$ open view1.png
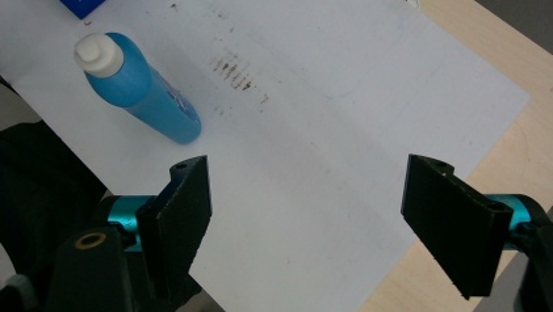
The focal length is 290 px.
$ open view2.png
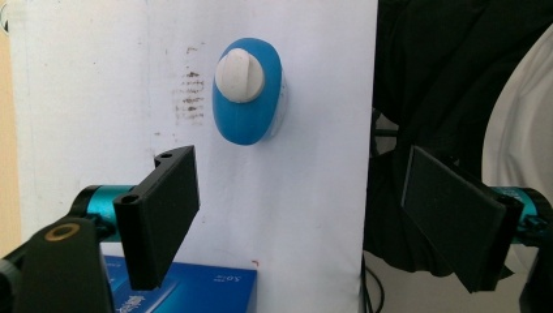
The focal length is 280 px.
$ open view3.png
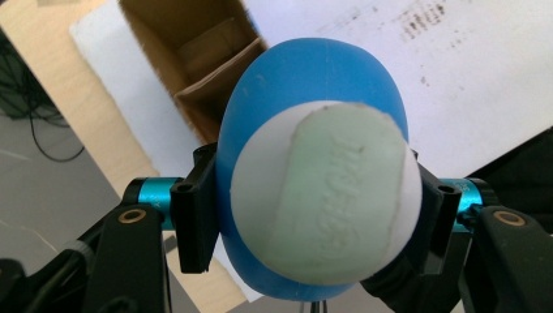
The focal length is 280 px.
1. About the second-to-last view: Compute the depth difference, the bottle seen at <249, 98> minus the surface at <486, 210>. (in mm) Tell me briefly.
126 millimeters.
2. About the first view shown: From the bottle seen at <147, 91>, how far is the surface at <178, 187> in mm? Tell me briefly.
Somewhere around 208 millimeters.
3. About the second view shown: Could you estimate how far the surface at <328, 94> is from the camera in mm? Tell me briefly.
372 millimeters, roughly.
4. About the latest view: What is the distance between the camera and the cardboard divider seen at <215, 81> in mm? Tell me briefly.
Roughly 283 millimeters from the viewpoint.
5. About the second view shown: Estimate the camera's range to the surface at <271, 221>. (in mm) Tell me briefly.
Approximately 393 millimeters.
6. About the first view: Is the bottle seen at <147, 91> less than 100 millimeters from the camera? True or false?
False.
